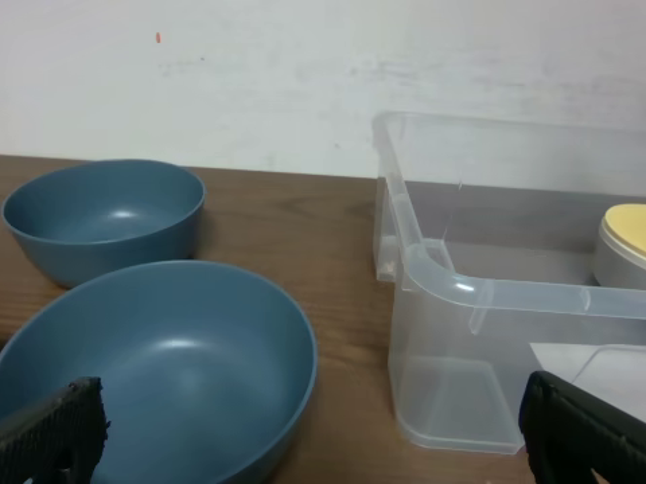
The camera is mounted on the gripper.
What is the distance between the camera and the spot at (579, 43)?
A: 248 mm
B: 525 mm
C: 361 mm
D: 764 mm
B
What is the distance between the camera and the spot at (466, 308)?
A: 118 mm
B: 190 mm
B
What is the distance between the camera and the spot at (42, 272)?
A: 167 mm
B: 351 mm
C: 738 mm
B
What is the distance between the camera and the spot at (135, 24)?
A: 334 mm
B: 509 mm
B
What is the distance between the camera and the spot at (512, 453)?
A: 190 mm
B: 272 mm
C: 388 mm
D: 133 mm
B
What is the distance between the camera and the spot at (150, 34)?
A: 2299 mm
B: 1088 mm
C: 515 mm
D: 244 mm
C
What depth would a depth sensor at the camera report for the spot at (590, 114)?
A: 1036 mm
B: 571 mm
B
Next, the distance between the spot at (466, 308) and the spot at (579, 43).
A: 248 mm
B: 489 mm
C: 966 mm
D: 125 mm
B
